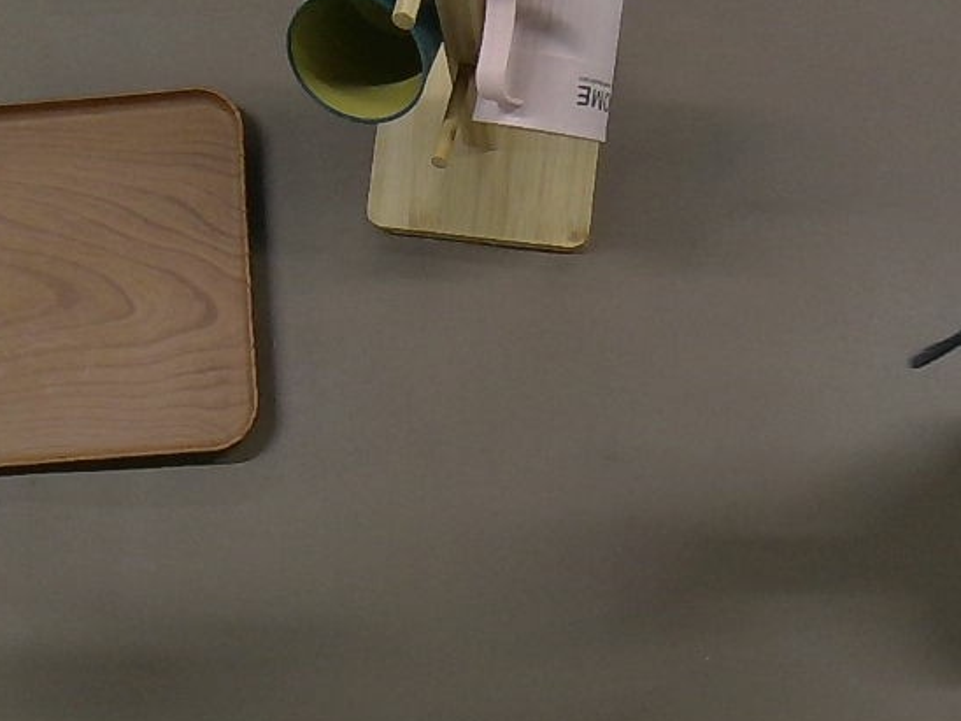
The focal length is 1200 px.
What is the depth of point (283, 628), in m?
0.844
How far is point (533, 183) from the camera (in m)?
0.866
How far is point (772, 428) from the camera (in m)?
0.856
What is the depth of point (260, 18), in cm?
88.1
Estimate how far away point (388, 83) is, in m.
0.734
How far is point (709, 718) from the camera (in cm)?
84.2
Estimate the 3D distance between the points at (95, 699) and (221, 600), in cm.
11.0
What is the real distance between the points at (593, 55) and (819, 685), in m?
0.443
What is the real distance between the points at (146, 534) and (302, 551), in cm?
11.1
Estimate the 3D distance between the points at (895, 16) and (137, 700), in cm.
73.7
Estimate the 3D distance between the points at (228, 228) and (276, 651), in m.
0.304
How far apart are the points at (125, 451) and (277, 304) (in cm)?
15.0
